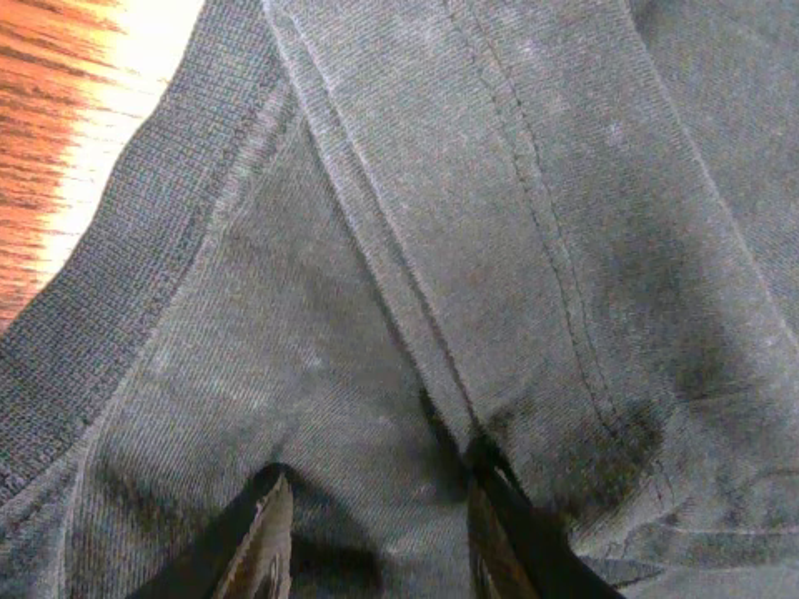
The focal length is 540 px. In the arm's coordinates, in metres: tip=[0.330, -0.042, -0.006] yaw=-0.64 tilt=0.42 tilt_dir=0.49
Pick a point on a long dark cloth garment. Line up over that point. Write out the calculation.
Long dark cloth garment: at (513, 222)
Going straight down, the gripper lands at: (373, 480)
Error right in the picture ≈ 0.025 m
Error up in the picture ≈ 0.049 m
Picture right, in the arm's axes = (cos(yaw), sin(yaw)) = (cos(-0.64), sin(-0.64)) = (0.802, -0.597)
Picture up, in the arm's axes = (-sin(yaw), cos(yaw)) = (0.597, 0.802)
Move = error right × picture right + error up × picture up = 0.025 × (0.802, -0.597) + 0.049 × (0.597, 0.802) = (0.049, 0.024) m
Goal = tip + move = (0.330, -0.042) + (0.049, 0.024) = (0.379, -0.018) m
Length of the move = √(0.049² + 0.024²) = 0.055 m
Lined up before the move (within 0.02 m)? 0.055 ≥ 0.02, so no
